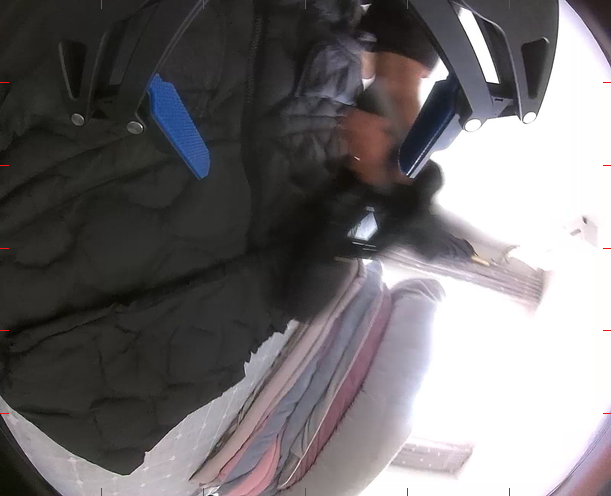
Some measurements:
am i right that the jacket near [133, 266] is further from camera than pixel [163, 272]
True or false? false
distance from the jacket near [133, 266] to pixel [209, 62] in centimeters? 16.0 centimetres
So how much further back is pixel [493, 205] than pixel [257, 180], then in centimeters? 117.2 centimetres
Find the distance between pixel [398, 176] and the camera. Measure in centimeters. 22.8 centimetres
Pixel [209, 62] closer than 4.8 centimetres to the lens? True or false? false
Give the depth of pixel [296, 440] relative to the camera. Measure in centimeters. 42.1 centimetres
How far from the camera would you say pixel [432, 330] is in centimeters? 57.4 centimetres
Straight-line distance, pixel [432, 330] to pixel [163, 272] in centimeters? 66.0 centimetres
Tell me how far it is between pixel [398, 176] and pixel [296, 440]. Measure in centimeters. 59.1 centimetres
